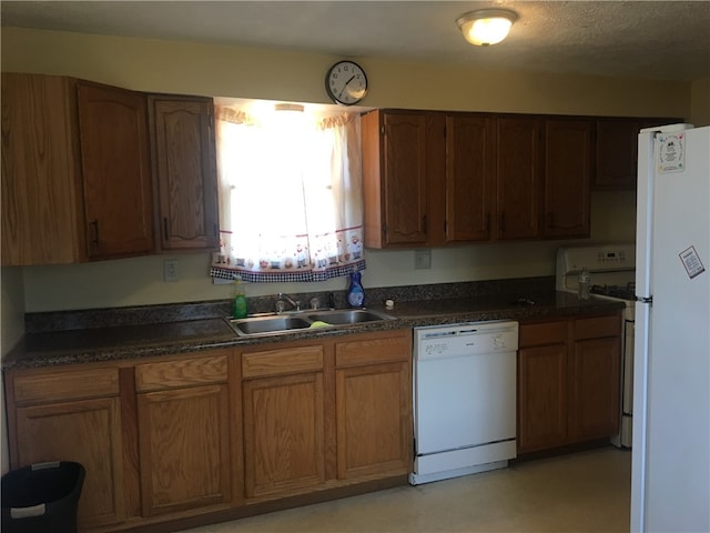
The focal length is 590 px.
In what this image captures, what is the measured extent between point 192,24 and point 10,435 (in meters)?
1.90

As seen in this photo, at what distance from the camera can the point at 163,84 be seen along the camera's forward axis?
9.41 ft

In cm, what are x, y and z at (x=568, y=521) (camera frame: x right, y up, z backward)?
(100, -120, -280)

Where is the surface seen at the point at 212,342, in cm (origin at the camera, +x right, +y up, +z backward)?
(-64, -34, -269)

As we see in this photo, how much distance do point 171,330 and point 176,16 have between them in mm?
1445

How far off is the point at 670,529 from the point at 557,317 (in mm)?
1543

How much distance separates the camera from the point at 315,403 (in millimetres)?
2918

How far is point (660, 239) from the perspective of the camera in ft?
6.32

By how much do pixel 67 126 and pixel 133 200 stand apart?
45 centimetres

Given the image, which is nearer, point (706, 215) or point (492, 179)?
point (706, 215)

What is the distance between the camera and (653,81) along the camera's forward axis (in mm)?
3961

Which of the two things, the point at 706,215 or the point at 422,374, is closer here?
the point at 706,215

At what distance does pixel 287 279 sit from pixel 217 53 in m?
1.25

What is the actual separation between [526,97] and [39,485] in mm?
3268

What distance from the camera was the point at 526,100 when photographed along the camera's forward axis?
11.9ft

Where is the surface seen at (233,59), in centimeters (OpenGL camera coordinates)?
(-61, 104, -298)

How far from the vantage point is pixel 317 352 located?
289cm

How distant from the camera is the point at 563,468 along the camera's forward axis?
133 inches

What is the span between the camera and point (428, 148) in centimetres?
336

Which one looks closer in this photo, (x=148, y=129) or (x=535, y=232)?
(x=148, y=129)

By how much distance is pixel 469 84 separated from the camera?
3.51 m

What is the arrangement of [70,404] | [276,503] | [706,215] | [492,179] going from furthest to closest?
[492,179]
[276,503]
[70,404]
[706,215]

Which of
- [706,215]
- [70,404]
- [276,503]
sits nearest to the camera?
[706,215]
